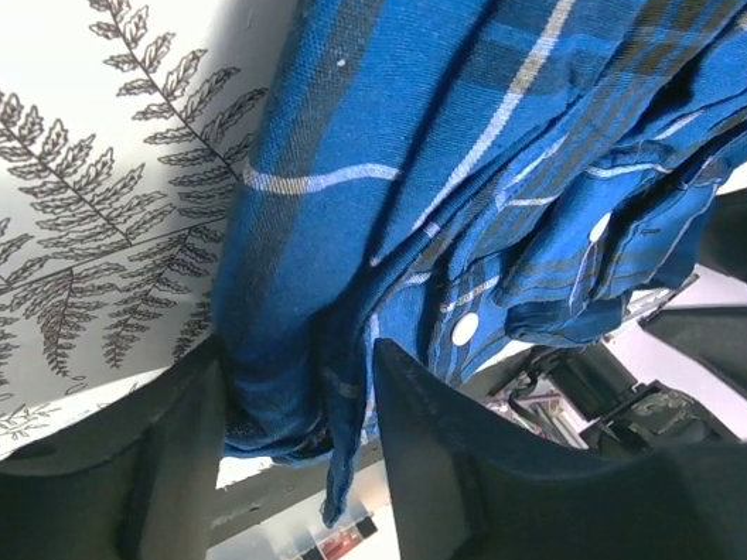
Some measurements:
Suppose a camera move to centre the plaid cloth located at (508,120) is too small. Which side of centre will the plaid cloth located at (508,120) still be on, left or right?
Right.
If a spotlight crossed the photo starting at the left edge, would it light the small white button located at (600,226) after or before lighting the centre?
After.
Bucketing x into two bins where bin 0 is the right half, which does the part of the plaid cloth located at (508,120) fall in, column 1 or column 0?
Column 0.
